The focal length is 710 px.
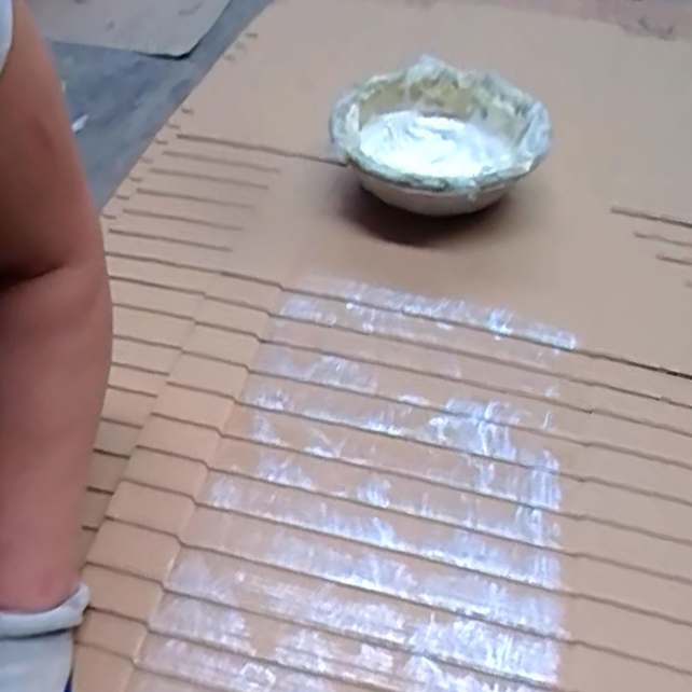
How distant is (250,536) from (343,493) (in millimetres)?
69

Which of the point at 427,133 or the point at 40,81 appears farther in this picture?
the point at 427,133

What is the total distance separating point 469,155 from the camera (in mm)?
708

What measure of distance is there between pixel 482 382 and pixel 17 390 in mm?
317

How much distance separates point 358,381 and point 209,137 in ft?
1.204

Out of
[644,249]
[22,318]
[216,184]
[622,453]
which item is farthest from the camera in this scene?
[216,184]

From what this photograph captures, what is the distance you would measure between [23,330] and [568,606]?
0.365 meters

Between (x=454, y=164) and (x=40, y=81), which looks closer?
(x=40, y=81)

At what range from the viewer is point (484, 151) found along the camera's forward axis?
69.1cm

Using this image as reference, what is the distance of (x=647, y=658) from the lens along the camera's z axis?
431mm

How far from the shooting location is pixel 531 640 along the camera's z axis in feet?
1.426

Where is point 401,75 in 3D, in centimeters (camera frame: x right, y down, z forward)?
(5.5, -26.6, 69.9)

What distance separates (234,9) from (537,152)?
2.352m

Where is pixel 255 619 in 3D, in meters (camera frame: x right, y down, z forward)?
(-0.057, 0.173, 0.448)

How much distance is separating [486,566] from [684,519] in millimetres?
142

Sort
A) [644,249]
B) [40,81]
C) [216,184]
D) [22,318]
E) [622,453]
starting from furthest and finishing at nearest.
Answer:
[216,184]
[644,249]
[622,453]
[22,318]
[40,81]

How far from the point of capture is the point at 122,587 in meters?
0.468

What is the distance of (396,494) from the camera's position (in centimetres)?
48.8

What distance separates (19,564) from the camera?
1.351 ft

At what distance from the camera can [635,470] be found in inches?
19.58

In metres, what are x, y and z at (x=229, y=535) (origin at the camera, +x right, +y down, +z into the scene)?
(-0.079, 0.129, 0.481)

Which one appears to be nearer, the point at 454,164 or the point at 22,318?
the point at 22,318

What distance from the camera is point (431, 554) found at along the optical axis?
1.523 ft
